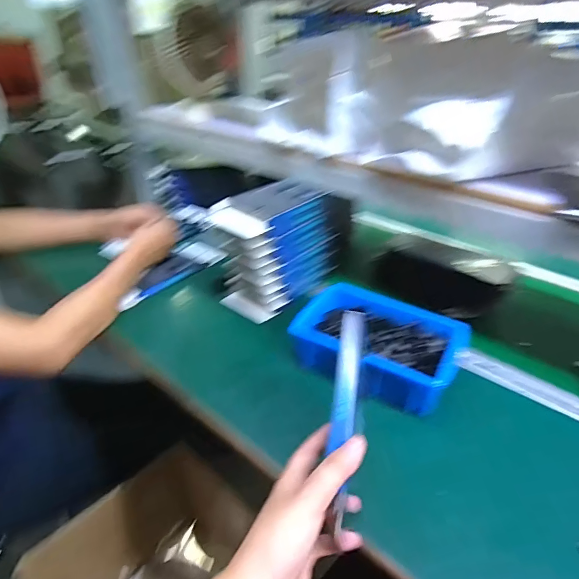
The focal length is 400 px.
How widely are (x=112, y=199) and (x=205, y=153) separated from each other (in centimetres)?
72.1

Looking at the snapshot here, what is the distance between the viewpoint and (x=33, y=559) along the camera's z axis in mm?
688

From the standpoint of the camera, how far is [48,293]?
79.1cm

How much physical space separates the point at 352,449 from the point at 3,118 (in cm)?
146.2

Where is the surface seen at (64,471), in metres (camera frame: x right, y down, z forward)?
(-0.489, 0.396, 0.862)

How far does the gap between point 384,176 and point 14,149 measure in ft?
4.871

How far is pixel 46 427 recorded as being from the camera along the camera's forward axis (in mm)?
808

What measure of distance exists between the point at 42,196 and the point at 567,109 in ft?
5.350

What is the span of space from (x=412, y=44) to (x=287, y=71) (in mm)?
421

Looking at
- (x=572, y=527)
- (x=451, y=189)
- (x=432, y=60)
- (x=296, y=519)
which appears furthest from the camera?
(x=432, y=60)

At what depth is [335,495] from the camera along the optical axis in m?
0.281

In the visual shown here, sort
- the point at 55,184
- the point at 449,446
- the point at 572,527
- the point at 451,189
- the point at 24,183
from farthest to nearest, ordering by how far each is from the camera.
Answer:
the point at 24,183, the point at 55,184, the point at 451,189, the point at 449,446, the point at 572,527

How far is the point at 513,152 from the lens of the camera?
0.754 metres

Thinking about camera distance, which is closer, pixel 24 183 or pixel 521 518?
pixel 521 518

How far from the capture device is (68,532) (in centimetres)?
75.1

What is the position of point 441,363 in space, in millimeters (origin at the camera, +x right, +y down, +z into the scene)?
(185, 90, 478)

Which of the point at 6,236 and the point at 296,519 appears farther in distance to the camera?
the point at 6,236

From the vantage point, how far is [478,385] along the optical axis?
0.538 metres

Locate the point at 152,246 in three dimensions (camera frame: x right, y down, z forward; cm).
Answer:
(-25.1, -7.8, 73.3)

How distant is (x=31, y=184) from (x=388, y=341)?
5.087 ft

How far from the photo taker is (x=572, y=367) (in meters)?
0.573

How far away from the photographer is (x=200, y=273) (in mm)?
795

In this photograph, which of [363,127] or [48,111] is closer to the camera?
[363,127]
